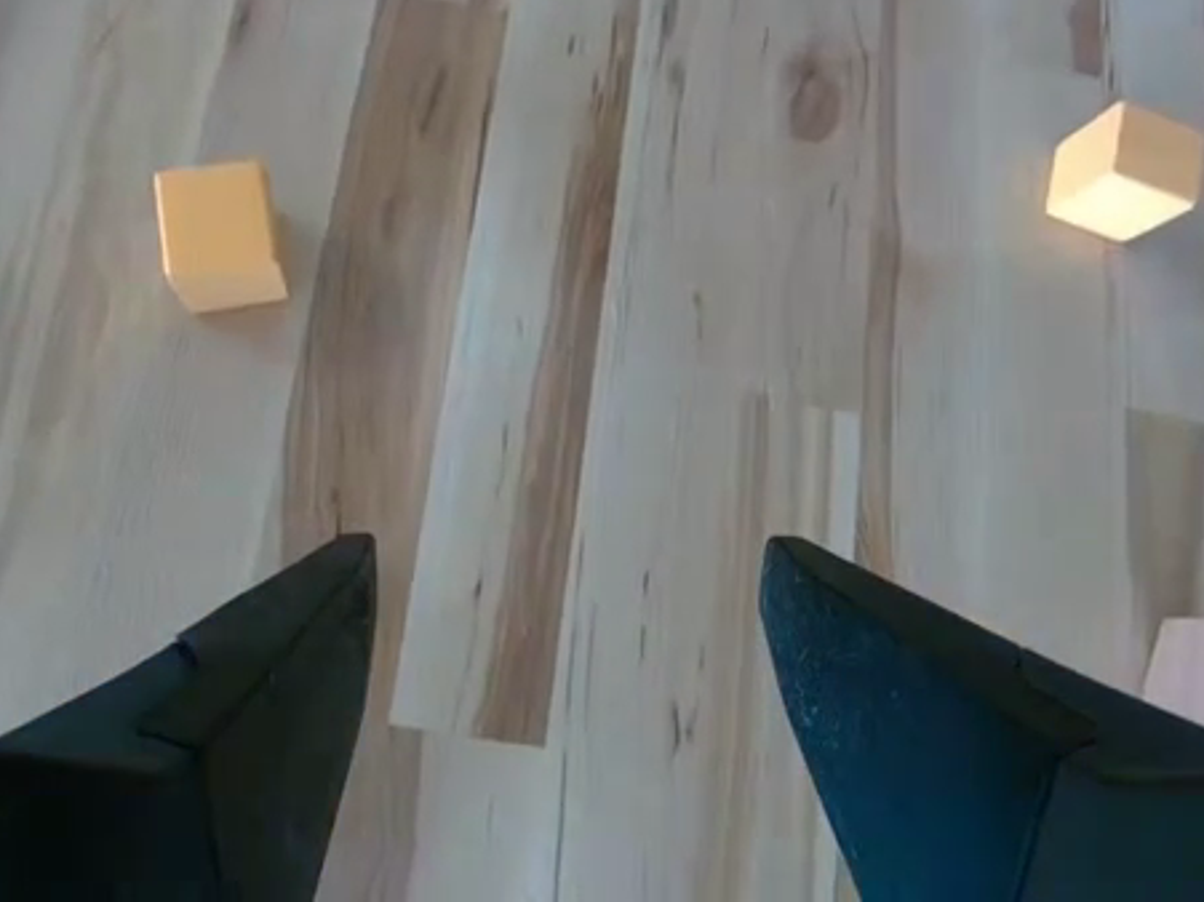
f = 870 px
**Question:** For someone facing the camera, would it be right to tell them the small orange block located at <212, 198> is on their right compared to the pale natural wood block located at <1130, 164>?
**Answer:** yes

**Question:** In Hebrew reading order, which of the pale natural wood block located at <1130, 164> or the small orange block located at <212, 198> would be read first?
**Answer:** the pale natural wood block

**Question:** In OpenGL-style texture coordinates with v = 0 at the bottom of the image, which has the smaller v, the pale natural wood block located at <1130, 164> or the pale wooden block located at <1189, 689>?
**Answer:** the pale wooden block

